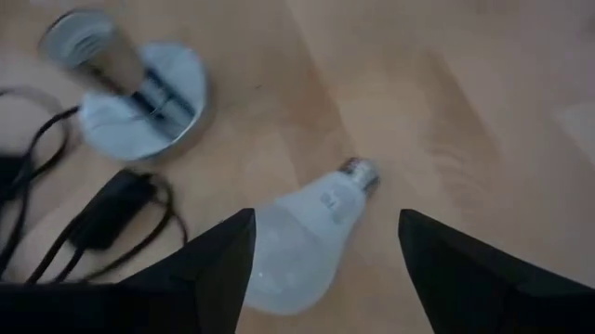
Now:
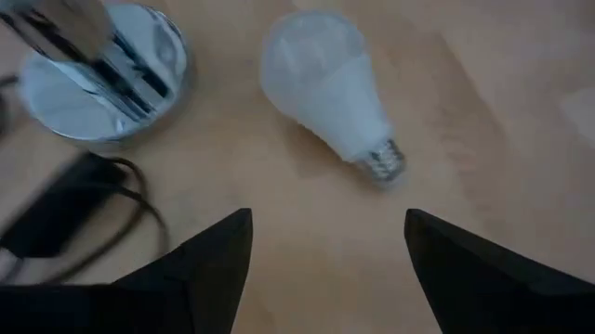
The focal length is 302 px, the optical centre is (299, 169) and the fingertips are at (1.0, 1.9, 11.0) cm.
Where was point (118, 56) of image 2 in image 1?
[153, 88]
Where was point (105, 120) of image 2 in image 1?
[145, 139]
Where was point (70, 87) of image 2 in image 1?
[117, 115]
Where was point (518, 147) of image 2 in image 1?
[508, 156]
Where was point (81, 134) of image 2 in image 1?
[126, 152]
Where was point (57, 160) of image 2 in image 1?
[108, 174]
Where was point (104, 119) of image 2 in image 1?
[145, 139]
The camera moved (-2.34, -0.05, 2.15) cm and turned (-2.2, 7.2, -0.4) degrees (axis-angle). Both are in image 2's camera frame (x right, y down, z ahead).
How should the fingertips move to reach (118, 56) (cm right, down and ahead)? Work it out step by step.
In image 1: (153, 88)
Lens distortion: small
With the camera's turn undone = (153, 88) rotated by (2.2, -7.2, 0.4) degrees = (101, 68)
Parallax in x = 101 - 118 = -17 px
Pixels from centre = 101 - 299 = -198 px
Depth = (focal length * move right - pixels from centre * move ahead) / parallax = (302 * (-2.34) - (-198) * 2.15) / (-17) = (-706.68 - (-425.7)) / (-17) = -280.98 / (-17) = 16.5 cm
Right of the camera ≈ -10.0 cm
Down from the camera ≈ -6.3 cm
Offset = (right, down, depth) - fingertips = (-10.0, -6.3, 16.5) - (1.0, 1.9, 11.0) = (-11.0, -8.2, 5.5) cm
Between the fingers? no
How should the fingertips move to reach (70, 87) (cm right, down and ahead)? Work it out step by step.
In image 1: (117, 115)
Lens distortion: small, but the point shifts too little to triangulate reliably
Depth by eye ≈ 17.4 cm
Right of the camera ≈ -13.4 cm
Down from the camera ≈ -4.8 cm
Offset = (right, down, depth) - fingertips = (-13.4, -4.8, 17.4) - (1.0, 1.9, 11.0) = (-14.4, -6.7, 6.4) cm
Between the fingers? no
